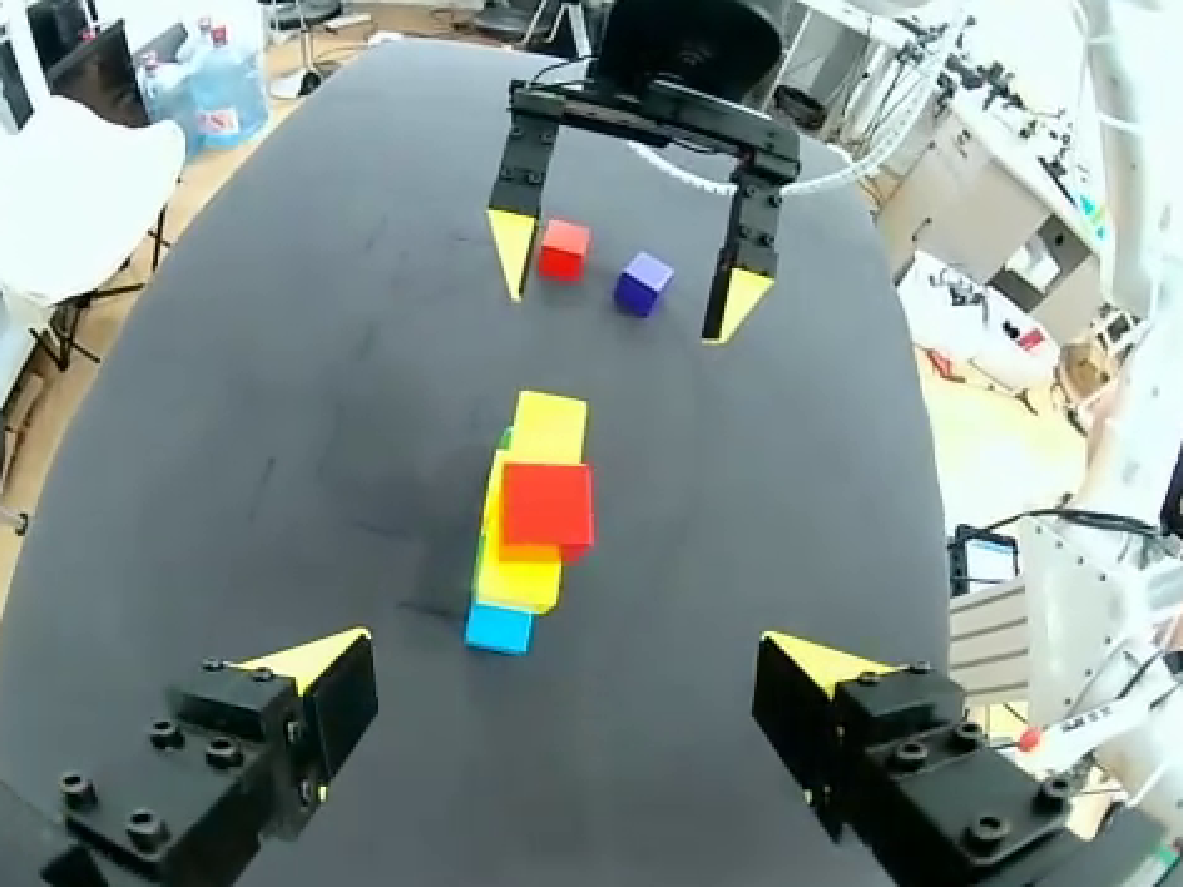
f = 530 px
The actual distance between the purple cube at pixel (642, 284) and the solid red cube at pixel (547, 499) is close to 228 mm.
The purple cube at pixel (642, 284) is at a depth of 358 mm.
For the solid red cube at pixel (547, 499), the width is 32 mm.
